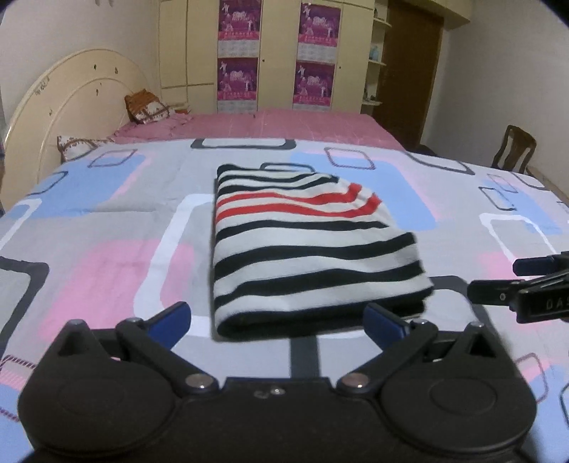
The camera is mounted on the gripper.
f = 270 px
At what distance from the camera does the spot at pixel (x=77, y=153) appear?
89.0 cm
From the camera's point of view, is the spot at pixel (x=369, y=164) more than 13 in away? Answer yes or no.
yes
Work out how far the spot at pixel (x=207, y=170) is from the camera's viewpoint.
48.6 cm
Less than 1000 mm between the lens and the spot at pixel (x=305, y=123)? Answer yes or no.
no
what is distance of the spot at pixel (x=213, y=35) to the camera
187.8 cm
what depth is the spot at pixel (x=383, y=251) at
26.7 cm
